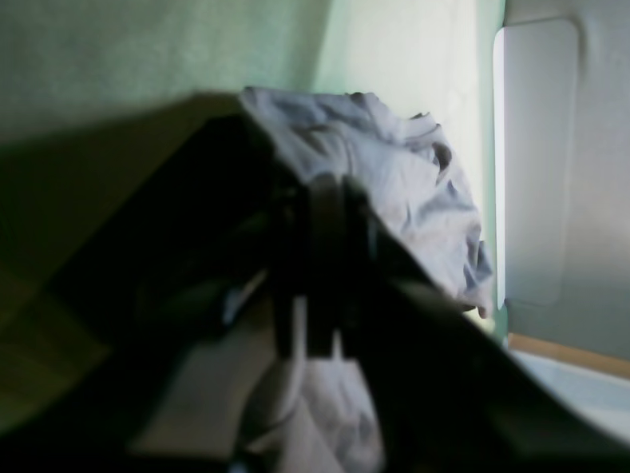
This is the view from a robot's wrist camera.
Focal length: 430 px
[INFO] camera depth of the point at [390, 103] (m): 0.40
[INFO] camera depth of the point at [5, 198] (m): 0.16
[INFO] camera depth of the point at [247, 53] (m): 0.25
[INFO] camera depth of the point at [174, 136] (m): 0.22
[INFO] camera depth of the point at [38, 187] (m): 0.17
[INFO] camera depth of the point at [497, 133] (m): 0.71
